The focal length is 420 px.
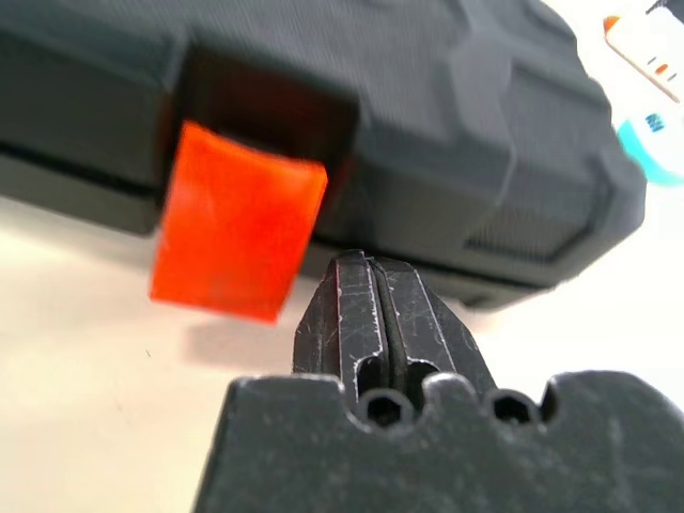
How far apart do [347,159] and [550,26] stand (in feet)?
0.424

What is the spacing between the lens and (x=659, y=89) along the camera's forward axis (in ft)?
1.262

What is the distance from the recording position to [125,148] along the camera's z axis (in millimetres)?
88

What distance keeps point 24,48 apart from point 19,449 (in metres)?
0.078

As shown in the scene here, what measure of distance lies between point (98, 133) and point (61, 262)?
0.040 meters

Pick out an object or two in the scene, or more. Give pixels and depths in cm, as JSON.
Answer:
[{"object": "orange latch", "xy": [238, 222], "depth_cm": 8.6}]

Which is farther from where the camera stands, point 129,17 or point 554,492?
point 129,17

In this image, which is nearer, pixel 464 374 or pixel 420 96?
pixel 464 374

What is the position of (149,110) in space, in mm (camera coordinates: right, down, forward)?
(-35, -26, 79)

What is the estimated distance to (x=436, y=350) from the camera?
2.51 inches

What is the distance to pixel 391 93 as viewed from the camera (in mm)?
92

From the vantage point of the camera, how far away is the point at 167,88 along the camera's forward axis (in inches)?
2.99

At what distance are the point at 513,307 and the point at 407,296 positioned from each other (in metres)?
0.105

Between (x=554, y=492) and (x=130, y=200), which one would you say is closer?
(x=554, y=492)

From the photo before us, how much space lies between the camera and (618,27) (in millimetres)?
379

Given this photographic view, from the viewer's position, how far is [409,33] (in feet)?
0.367

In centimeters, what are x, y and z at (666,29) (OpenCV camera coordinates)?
(32.1, -21.4, 41.1)

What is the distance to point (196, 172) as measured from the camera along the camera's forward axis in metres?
0.081
